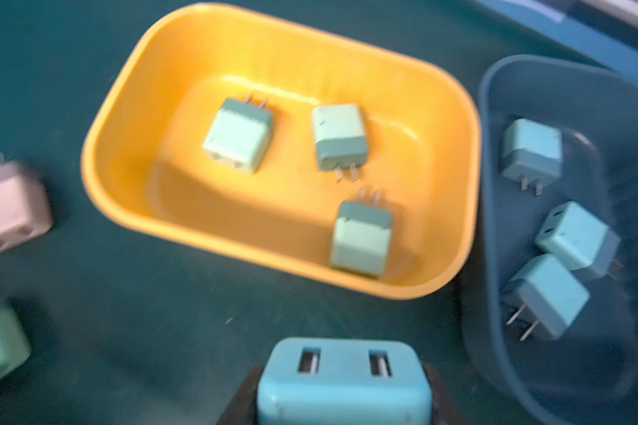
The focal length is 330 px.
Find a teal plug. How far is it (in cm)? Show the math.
Position in the image: (341, 142)
Edge pixels: (337, 105), (343, 168)
Size in pixels = sqrt((343 - 337)^2 + (168 - 105)^2) = 63 px
Real size ≈ 5.0 cm
Distance from the camera = focal length * real size / size in pixels = 330 * 5.0 / 63 = 26.2 cm
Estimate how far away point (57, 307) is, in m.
0.227
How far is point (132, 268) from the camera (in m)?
0.241
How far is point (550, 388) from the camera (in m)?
0.244
